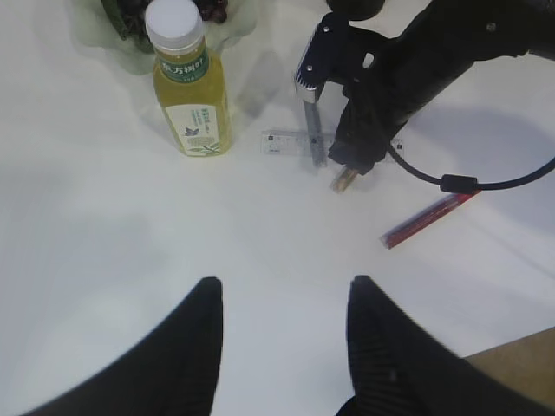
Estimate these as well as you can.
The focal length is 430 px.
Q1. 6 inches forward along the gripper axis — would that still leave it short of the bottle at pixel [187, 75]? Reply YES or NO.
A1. YES

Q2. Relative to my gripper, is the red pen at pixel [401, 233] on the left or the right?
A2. right

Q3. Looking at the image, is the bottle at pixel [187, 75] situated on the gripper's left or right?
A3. left

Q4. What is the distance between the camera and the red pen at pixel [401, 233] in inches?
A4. 18.5

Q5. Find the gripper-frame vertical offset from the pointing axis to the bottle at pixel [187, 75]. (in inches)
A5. up by 1.5

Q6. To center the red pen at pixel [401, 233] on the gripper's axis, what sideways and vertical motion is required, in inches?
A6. right by 5.2, down by 5.4

